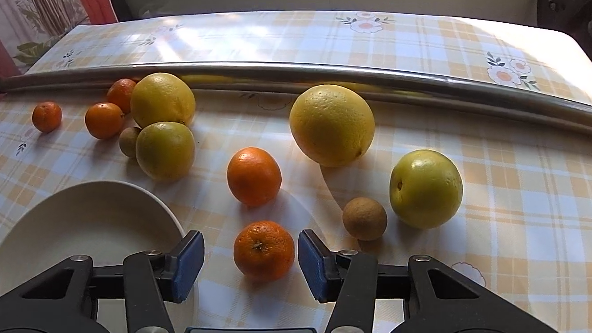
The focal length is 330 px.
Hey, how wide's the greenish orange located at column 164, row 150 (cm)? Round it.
5 cm

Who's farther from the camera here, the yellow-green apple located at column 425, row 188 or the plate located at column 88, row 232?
the plate

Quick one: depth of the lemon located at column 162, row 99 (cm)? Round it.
26 cm

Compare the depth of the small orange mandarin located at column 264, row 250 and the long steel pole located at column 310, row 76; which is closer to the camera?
the small orange mandarin

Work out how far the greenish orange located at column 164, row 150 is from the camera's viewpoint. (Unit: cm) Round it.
24 cm

